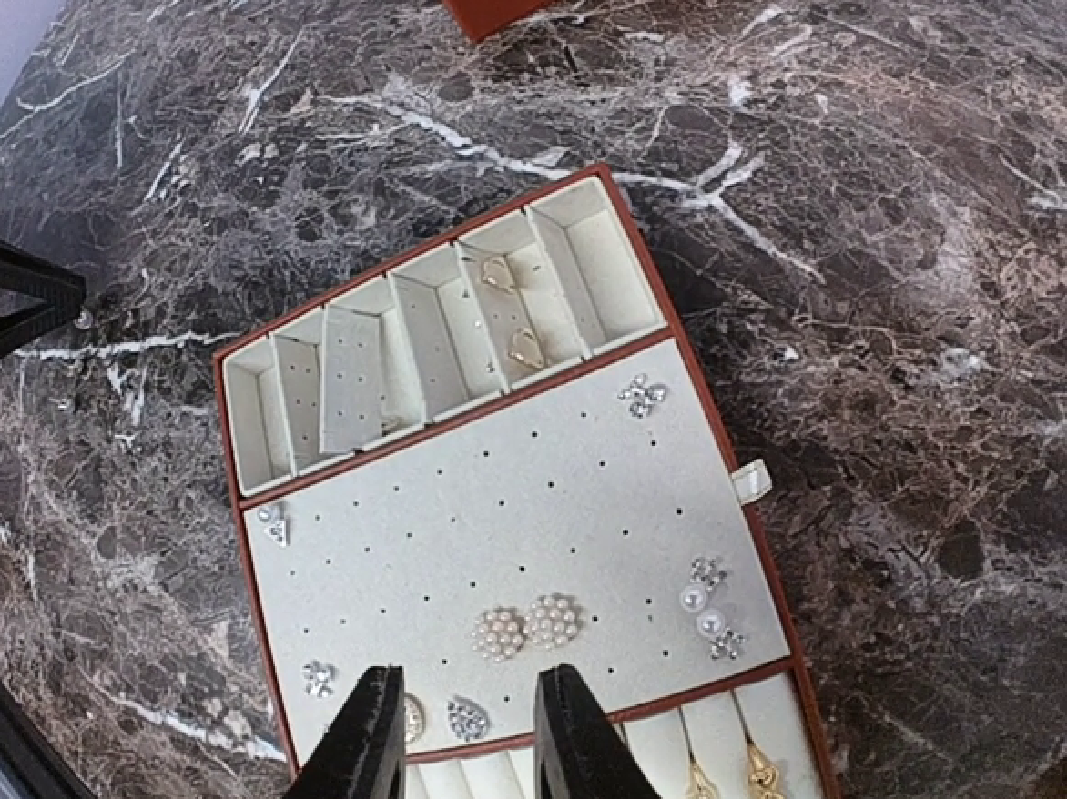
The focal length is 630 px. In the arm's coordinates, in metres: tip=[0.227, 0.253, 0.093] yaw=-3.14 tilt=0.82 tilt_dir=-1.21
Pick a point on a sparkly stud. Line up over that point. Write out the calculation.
Sparkly stud: at (497, 637)
Going straight down, the gripper lands at: (553, 649)
Error right in the picture ≈ -0.015 m
Error up in the picture ≈ 0.003 m
Picture right, in the arm's axes = (cos(yaw), sin(yaw)) = (cos(-3.14), sin(-3.14)) = (-1.000, -0.002)
Picture up, in the arm's axes = (-sin(yaw), cos(yaw)) = (0.002, -1.000)
Move = error right × picture right + error up × picture up = -0.015 × (-1.000, -0.002) + 0.003 × (0.002, -1.000) = (0.015, -0.003) m
New position = tip + move = (0.227, 0.253) + (0.015, -0.003) = (0.242, 0.250) m
Length of the move = √(0.015² + (-0.003)²) = 0.015 m
Lined up before moving (within 0.02 m)? 0.015 < 0.02, so yes
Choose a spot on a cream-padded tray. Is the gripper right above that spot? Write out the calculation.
Cream-padded tray: at (583, 501)
Going straight down, the gripper lands at: (553, 649)
Error right in the picture ≈ 0.008 m
Error up in the picture ≈ 0.038 m
Picture right, in the arm's axes = (cos(yaw), sin(yaw)) = (cos(-3.14), sin(-3.14)) = (-1.000, -0.002)
Picture up, in the arm's axes = (-sin(yaw), cos(yaw)) = (0.002, -1.000)
Move = error right × picture right + error up × picture up = 0.008 × (-1.000, -0.002) + 0.038 × (0.002, -1.000) = (-0.008, -0.038) m
New position = tip + move = (0.227, 0.253) + (-0.008, -0.038) = (0.219, 0.215) m
Length of the move = √((-0.008)² + (-0.038)²) = 0.039 m
Lined up (within 0.02 m)? 0.039 ≥ 0.02, so no
